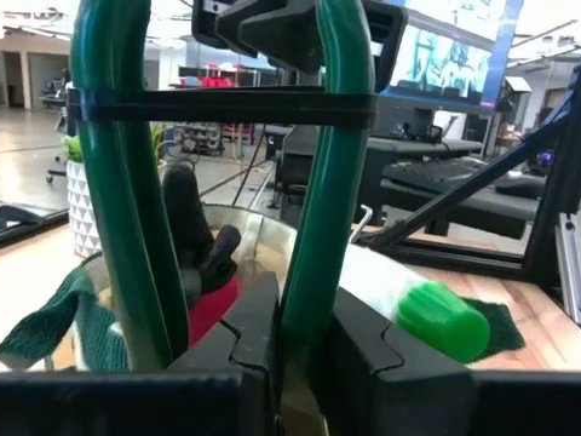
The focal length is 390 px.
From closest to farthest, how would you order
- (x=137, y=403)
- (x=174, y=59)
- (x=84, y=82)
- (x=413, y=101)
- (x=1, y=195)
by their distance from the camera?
(x=137, y=403), (x=84, y=82), (x=413, y=101), (x=1, y=195), (x=174, y=59)

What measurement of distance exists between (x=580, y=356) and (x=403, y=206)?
510mm

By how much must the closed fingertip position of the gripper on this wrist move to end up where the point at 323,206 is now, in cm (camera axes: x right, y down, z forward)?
(0.5, -2.2, -3.5)

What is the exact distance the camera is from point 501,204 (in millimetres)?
803

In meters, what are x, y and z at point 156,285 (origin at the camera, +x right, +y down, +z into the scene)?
(-0.030, 0.015, 0.085)

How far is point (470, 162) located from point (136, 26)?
3.826 feet

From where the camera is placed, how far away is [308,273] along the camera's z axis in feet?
0.248

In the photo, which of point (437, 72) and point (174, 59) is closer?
point (437, 72)

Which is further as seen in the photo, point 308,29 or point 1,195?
point 1,195

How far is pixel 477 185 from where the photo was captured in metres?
0.569

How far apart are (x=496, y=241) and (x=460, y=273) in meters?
0.230

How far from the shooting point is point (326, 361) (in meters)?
0.082

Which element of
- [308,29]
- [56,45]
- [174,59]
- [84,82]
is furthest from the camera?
[56,45]

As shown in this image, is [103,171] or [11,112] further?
[11,112]

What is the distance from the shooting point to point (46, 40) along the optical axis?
208.44 inches

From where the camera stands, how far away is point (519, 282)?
1.930 ft

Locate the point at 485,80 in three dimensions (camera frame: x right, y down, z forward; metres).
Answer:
(0.598, -0.422, 1.255)

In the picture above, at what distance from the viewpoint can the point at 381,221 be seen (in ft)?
3.007

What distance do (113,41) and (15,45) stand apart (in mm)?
6751

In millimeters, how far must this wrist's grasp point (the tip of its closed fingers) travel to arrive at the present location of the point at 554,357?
409

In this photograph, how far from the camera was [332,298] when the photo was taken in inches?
3.04

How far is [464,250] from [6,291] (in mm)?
628

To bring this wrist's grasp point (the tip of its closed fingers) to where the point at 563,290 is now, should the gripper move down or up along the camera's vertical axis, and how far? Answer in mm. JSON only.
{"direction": "down", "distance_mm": 73}

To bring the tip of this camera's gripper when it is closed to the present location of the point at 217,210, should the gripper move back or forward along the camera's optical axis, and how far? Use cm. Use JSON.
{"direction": "forward", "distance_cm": 15.3}

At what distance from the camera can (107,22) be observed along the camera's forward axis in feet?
0.223

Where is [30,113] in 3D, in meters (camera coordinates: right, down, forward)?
(-3.899, -1.575, 5.549)

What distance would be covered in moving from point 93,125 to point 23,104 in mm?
6743
